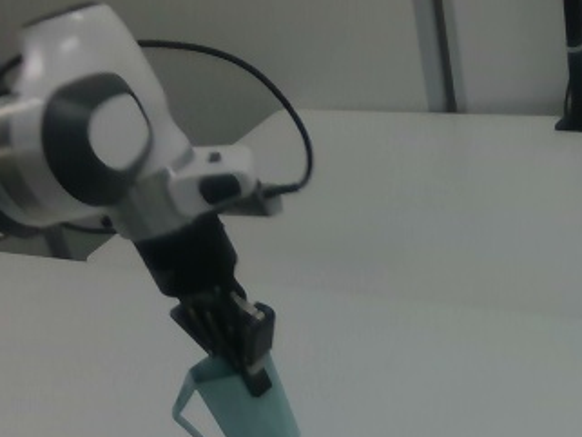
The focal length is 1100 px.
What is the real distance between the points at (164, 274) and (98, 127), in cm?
16.8
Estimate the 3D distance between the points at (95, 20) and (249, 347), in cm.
29.3
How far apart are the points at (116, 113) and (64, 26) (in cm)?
8.1
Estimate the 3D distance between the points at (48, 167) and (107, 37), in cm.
13.1
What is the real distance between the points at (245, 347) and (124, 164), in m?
0.217
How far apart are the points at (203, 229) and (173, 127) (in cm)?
8.5
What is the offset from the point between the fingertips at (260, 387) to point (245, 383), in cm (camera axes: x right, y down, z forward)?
-1.2, -0.3, -0.9
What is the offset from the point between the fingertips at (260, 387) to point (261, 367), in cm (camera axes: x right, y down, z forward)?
0.5, -1.8, -2.1
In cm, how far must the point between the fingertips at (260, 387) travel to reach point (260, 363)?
3.2
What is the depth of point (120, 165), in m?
0.801
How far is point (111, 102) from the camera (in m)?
0.800
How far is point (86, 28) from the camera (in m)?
0.822
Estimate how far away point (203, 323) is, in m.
0.979
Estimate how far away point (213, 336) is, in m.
0.987
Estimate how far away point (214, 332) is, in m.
0.988
